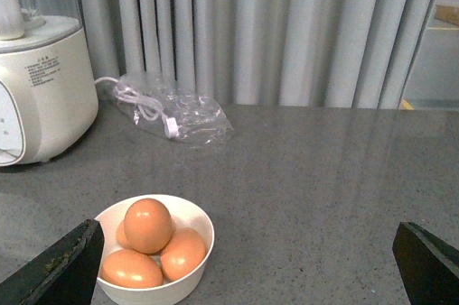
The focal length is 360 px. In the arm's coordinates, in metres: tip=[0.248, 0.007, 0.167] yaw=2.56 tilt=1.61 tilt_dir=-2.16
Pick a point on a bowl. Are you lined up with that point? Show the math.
Bowl: at (150, 295)
Where the gripper would land if lowered straight down: below the image
Error right in the image ≈ -0.063 m
Error up in the image ≈ 0.121 m
Image right, in the arm's axes = (cos(yaw), sin(yaw)) = (cos(2.56), sin(2.56)) = (-0.836, 0.549)
Image up, in the arm's axes = (-sin(yaw), cos(yaw)) = (-0.549, -0.836)
Move = error right × image right + error up × image up = -0.063 × (-0.836, 0.549) + 0.121 × (-0.549, -0.836) = (-0.014, -0.136) m
New position = tip + move = (0.248, 0.007) + (-0.014, -0.136) = (0.234, -0.129) m
Distance to move = √((-0.014)² + (-0.136)²) = 0.137 m
Lined up (within 0.02 m)? 0.137 ≥ 0.02, so no
